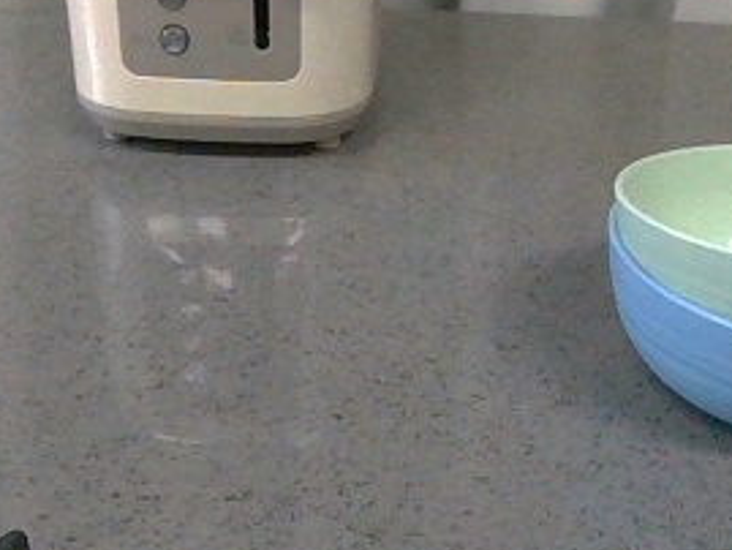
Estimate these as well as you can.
Operator: 20 cm — is the point at [529, 545] closer than that to the camera? (yes/no)
Robot: No
Operator: What's the camera's distance to the point at [662, 393]? Use a full sentence.
Robot: The estimated depth of the point at [662, 393] from the camera is 38 cm.
Operator: What's the range from the camera to the point at [23, 83]? Use a full sentence.
Robot: The estimated depth of the point at [23, 83] from the camera is 64 cm.
Operator: What's the 3D distance the point at [662, 393] to the point at [23, 83]? Use a full sentence.
Robot: As the crow flies, the point at [662, 393] to the point at [23, 83] is 43 cm.
Operator: Need depth of the point at [629, 387] from the camera. Use a full sentence.
Robot: The point at [629, 387] lies at roughly 38 cm from the camera.
Operator: Am I right that the point at [621, 164] is closer to the camera than the point at [638, 167], or not? (yes/no)
Robot: No
Operator: Tell me how far into the scene the point at [665, 548] sits, measured from the camera. Use a full sentence.
Robot: The camera is separated from the point at [665, 548] by 31 cm.
Operator: Based on this photo, what's the distance between the point at [629, 387] and the point at [529, 545]? Use a full sentence.
Robot: The vector from the point at [629, 387] to the point at [529, 545] has a length of 9 cm.
